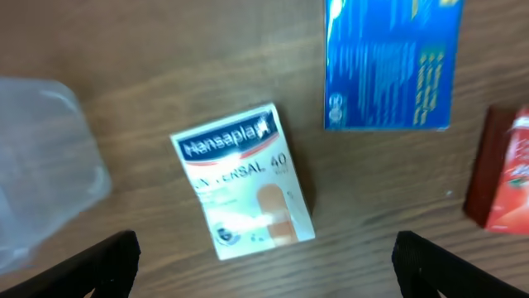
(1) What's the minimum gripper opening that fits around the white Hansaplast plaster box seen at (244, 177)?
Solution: Around 0.074 m across.
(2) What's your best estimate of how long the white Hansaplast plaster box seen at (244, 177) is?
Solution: Maybe 0.106 m.
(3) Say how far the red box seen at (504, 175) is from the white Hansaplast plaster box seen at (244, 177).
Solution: Somewhere around 0.176 m.
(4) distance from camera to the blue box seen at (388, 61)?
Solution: Close to 0.173 m.
